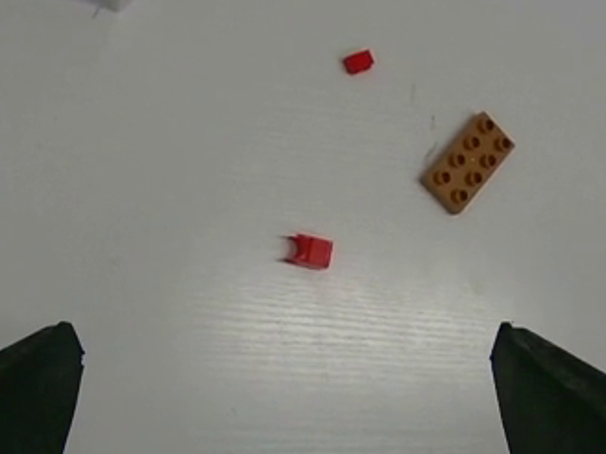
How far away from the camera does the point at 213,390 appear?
39.9 cm

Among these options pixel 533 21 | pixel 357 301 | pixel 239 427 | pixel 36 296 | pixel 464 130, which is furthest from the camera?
pixel 533 21

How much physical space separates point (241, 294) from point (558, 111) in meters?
0.256

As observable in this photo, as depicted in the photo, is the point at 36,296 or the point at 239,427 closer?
the point at 36,296

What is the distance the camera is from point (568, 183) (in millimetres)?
492

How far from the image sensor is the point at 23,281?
376 millimetres

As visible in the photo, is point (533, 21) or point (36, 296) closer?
point (36, 296)

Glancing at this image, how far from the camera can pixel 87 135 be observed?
395mm

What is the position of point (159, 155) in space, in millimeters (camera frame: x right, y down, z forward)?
(-80, -39, 406)

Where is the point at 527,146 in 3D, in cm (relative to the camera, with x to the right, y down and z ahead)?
(15.1, -5.4, 48.5)

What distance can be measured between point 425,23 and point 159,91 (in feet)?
0.591

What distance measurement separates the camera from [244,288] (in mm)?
412

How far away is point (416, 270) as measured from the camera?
447 millimetres

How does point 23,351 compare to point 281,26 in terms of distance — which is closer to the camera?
point 23,351

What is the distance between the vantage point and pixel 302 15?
0.444 metres

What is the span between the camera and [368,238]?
0.440 metres

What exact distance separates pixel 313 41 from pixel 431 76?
81 millimetres

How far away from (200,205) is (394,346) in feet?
0.471

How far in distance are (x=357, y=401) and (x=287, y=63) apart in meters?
0.206

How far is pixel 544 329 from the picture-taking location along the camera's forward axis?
0.472 meters

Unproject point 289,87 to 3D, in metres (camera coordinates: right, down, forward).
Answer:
(-0.008, -0.083, 0.436)

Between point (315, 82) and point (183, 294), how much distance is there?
15.0 centimetres

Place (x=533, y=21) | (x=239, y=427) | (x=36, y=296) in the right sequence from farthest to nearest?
(x=533, y=21) > (x=239, y=427) > (x=36, y=296)
